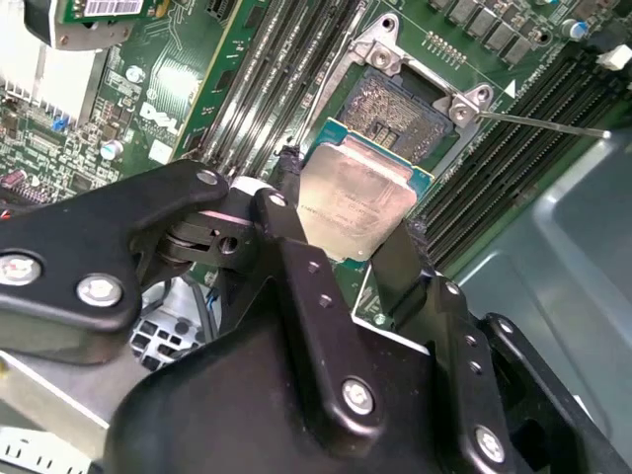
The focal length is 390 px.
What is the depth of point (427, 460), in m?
0.066
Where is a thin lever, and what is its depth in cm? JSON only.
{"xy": [553, 127], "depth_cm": 14.1}
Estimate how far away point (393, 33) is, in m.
0.174
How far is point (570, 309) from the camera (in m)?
0.164
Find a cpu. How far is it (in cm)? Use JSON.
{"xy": [357, 197], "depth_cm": 14.2}
